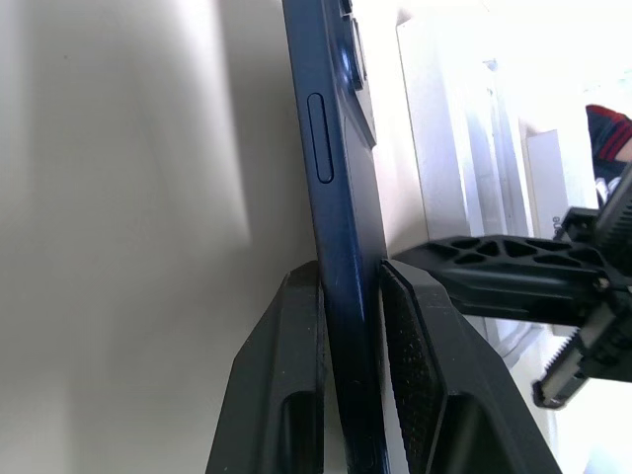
Input: distance camera the spot at pixel (86, 165)
Output: 3.2 in.
Input: Report the point-to-point distance between the spot at pixel (425, 245) and the spot at pixel (483, 370).
Output: 3.6 in.
Input: Depth-wise, which is further back, the spot at pixel (129, 252) or the spot at pixel (584, 272)?
Output: The spot at pixel (584, 272).
Input: Tell me the distance between the spot at pixel (86, 165) and the spot at pixel (584, 272).
Output: 5.9 in.
Input: Can you see whether the spot at pixel (483, 370) or the spot at pixel (425, 245) is farther from the camera?
Output: The spot at pixel (425, 245).
Input: The spot at pixel (394, 230): more than 10 in from the lens or not? Write 1 for yes and 0 for no.
Output: 0
